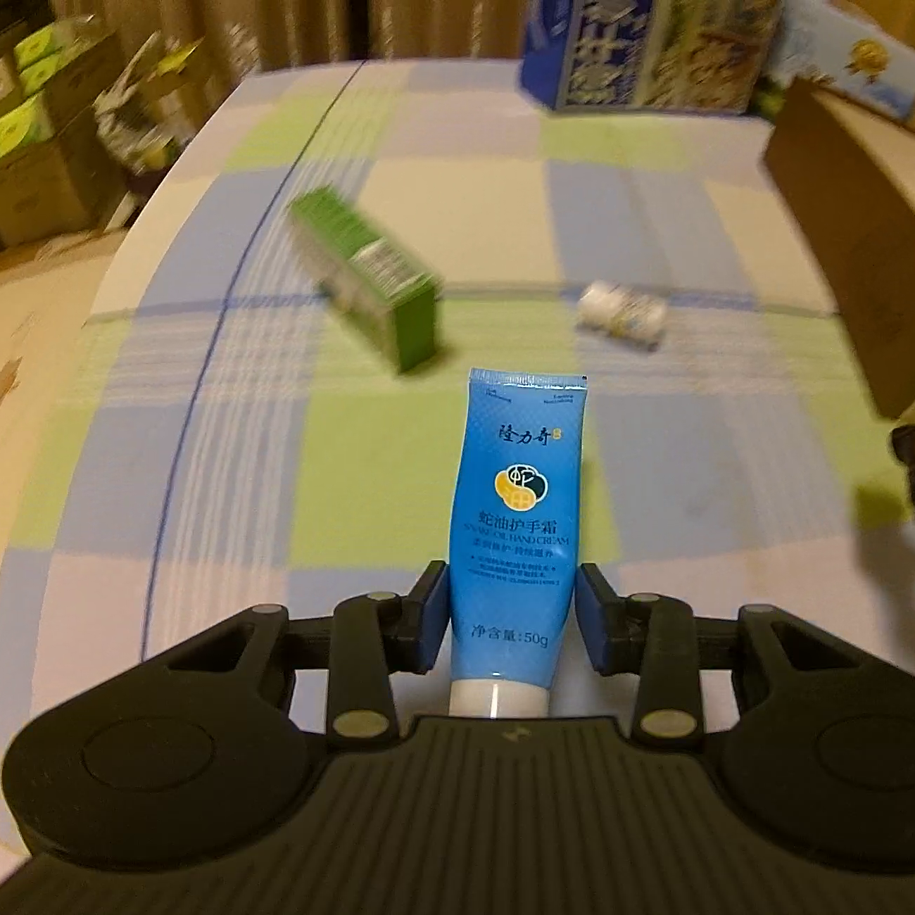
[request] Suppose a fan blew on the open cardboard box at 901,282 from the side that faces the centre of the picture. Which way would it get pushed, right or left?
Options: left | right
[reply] right
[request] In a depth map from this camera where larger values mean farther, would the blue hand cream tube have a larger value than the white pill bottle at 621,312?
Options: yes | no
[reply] no
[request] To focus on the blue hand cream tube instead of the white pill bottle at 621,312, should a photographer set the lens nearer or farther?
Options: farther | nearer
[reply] nearer
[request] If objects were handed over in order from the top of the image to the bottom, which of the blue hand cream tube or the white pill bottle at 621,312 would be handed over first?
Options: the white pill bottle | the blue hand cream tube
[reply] the white pill bottle
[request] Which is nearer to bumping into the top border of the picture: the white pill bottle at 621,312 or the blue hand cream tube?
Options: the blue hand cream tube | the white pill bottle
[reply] the white pill bottle
